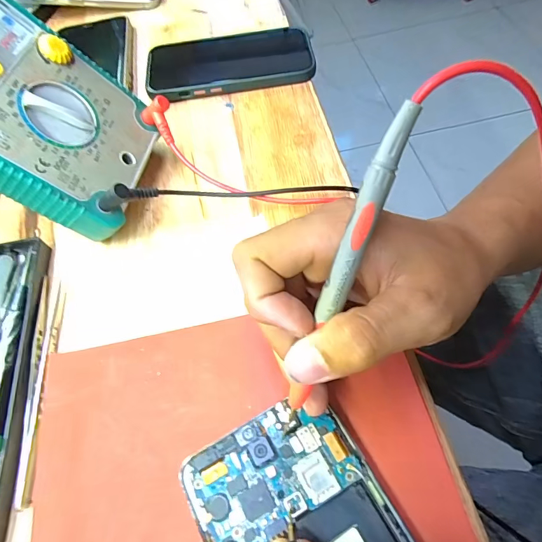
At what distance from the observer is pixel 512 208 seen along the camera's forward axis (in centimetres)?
21.9

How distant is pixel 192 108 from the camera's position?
34.0 centimetres

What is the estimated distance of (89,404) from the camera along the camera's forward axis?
20.8cm

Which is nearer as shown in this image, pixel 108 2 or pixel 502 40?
pixel 108 2

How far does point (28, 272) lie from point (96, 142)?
0.095 metres

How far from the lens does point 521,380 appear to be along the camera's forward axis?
0.377 metres

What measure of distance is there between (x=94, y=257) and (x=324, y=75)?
1544mm

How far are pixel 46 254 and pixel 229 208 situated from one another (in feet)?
0.428

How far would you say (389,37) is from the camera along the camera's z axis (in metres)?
1.668

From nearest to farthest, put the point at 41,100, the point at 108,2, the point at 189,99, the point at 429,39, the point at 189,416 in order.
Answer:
the point at 189,416, the point at 41,100, the point at 189,99, the point at 108,2, the point at 429,39

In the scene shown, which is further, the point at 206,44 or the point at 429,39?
the point at 429,39

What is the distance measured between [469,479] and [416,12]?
1935 mm

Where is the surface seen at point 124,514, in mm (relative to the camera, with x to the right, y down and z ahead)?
(-68, 113, 181)

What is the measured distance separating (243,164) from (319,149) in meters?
0.058

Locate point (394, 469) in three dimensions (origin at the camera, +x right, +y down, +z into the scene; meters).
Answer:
(0.057, 0.091, 0.179)

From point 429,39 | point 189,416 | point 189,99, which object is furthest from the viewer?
point 429,39

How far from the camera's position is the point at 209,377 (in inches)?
8.17

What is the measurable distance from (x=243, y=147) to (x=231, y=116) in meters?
0.041

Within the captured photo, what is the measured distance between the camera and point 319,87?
151.7 cm

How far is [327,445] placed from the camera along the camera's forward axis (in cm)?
18.1

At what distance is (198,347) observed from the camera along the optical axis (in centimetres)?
21.8

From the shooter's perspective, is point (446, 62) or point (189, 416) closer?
point (189, 416)

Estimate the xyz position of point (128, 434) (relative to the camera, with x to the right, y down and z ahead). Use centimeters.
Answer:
(-7.3, 8.4, 19.9)
